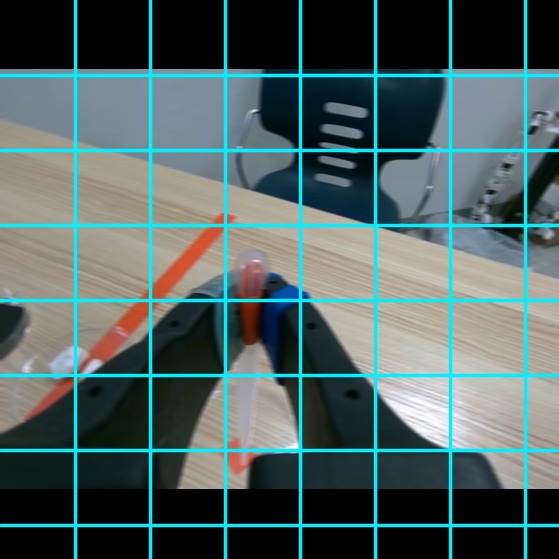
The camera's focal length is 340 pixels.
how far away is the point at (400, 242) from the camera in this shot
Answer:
~16.1 inches
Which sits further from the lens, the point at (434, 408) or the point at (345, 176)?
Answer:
the point at (345, 176)
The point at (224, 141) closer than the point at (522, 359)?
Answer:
nope
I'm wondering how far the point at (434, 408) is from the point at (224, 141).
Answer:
~39.6 inches
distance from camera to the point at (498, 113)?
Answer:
~48.3 inches
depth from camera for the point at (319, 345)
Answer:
~3.1 inches
